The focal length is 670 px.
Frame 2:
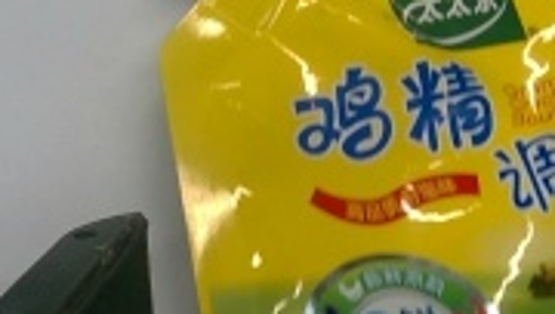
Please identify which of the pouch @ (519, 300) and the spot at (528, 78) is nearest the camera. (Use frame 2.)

The pouch @ (519, 300)

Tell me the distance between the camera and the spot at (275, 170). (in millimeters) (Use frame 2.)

137 millimeters

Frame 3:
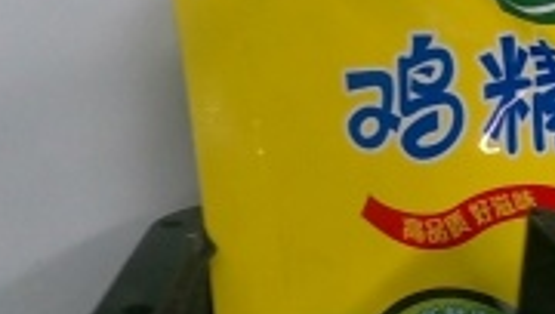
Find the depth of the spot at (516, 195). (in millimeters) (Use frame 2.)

143 millimeters

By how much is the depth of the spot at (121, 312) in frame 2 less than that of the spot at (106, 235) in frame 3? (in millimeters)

22 millimeters

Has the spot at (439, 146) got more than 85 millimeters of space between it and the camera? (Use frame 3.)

Yes

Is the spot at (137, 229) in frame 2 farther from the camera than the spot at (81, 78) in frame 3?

No

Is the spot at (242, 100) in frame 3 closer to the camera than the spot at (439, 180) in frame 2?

Yes

